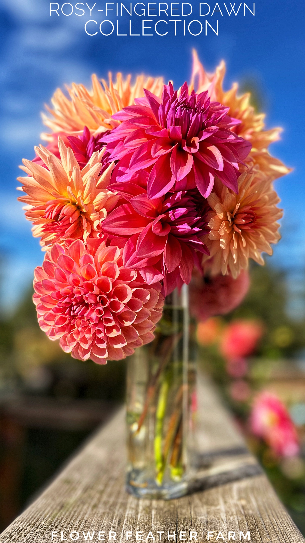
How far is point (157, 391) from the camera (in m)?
0.646
